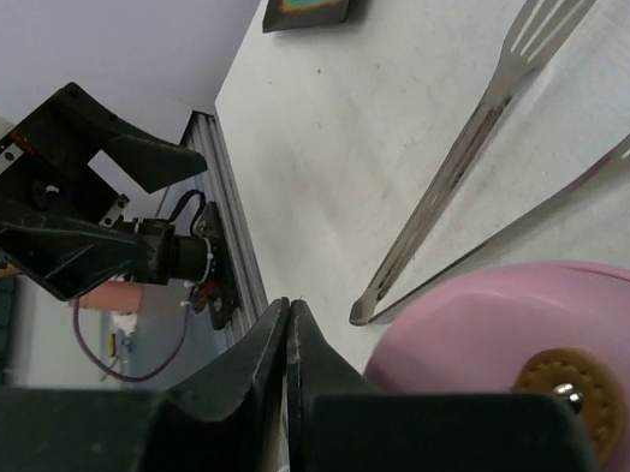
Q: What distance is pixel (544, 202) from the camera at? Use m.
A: I'd estimate 0.255 meters.
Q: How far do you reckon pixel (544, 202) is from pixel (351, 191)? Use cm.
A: Approximately 20.7 centimeters.
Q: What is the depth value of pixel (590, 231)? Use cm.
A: Pixel (590, 231) sits about 25.4 centimeters away.
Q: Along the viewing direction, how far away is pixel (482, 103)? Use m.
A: 0.298 meters.
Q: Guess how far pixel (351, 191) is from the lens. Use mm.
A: It's roughly 440 millimeters from the lens.
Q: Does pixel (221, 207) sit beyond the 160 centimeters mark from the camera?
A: No.
